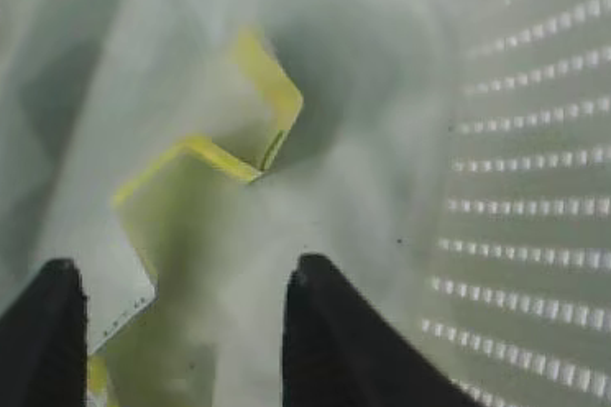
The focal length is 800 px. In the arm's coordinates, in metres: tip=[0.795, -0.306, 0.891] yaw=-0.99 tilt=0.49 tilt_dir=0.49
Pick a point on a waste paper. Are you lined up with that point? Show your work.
Waste paper: at (192, 237)
Spot straight below the gripper: (158, 228)
Offset right in the picture: about 0.009 m
Offset up in the picture: about -0.002 m
Picture right, in the arm's axes = (cos(yaw), sin(yaw)) = (cos(-0.99), sin(-0.99)) = (0.549, -0.836)
Picture up, in the arm's axes = (-sin(yaw), cos(yaw)) = (0.836, 0.549)
Move = offset right * picture right + offset up * picture up = 0.009 * (0.549, -0.836) + (-0.002) * (0.836, 0.549) = (0.003, -0.009) m
New position = tip + move = (0.795, -0.306) + (0.003, -0.009) = (0.798, -0.315) m
Distance to move = sqrt(0.003^2 + (-0.009)^2) = 0.009 m
Lined up (within 0.02 m)? 0.009 < 0.02, so yes
